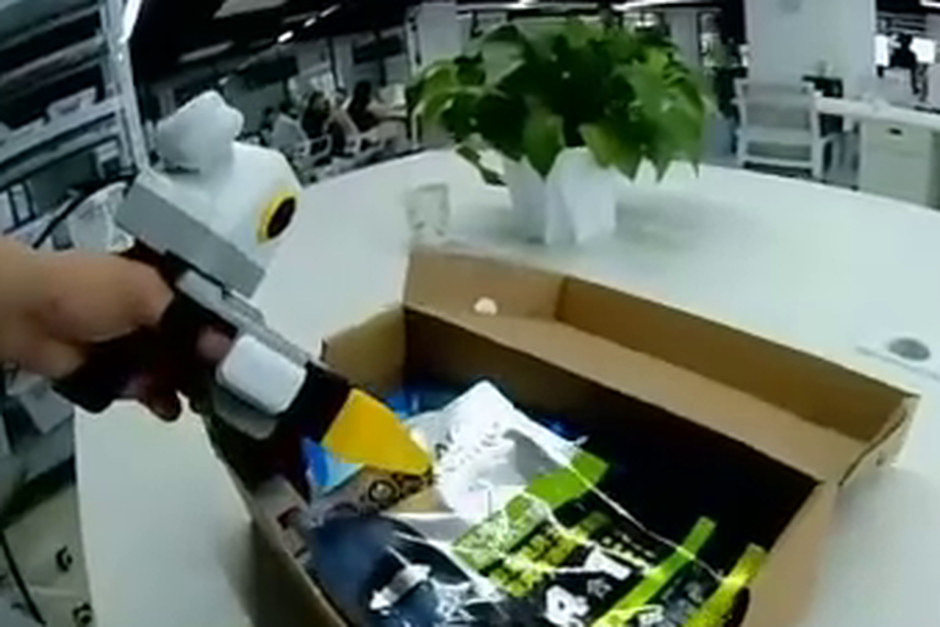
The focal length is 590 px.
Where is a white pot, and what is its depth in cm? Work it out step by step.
Location: (567, 206)
Opposite edges: (513, 209), (616, 186)
Size in the image = sqrt((616 - 513)**2 + (209 - 186)**2) = 106 px
Actual size ~ 13.8 cm
Distance from the camera = focal length * actual size / size in the image = 590 * 13.8 / 106 = 76.8 cm
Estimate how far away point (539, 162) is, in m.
0.576
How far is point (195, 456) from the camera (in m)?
0.407
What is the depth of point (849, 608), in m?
0.246
